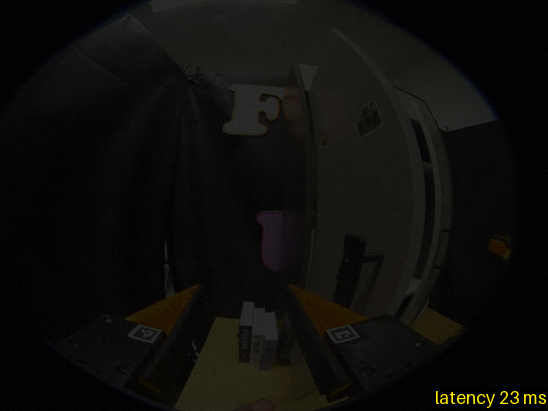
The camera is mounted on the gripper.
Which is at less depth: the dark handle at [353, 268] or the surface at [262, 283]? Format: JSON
{"value": "dark handle at [353, 268]"}
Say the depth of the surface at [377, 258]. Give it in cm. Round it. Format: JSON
{"value_cm": 13}
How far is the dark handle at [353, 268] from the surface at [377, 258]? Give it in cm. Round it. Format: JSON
{"value_cm": 3}
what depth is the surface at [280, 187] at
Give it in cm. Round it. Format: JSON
{"value_cm": 69}
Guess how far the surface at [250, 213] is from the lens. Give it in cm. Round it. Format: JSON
{"value_cm": 69}
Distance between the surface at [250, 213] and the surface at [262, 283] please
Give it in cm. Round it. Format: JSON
{"value_cm": 34}
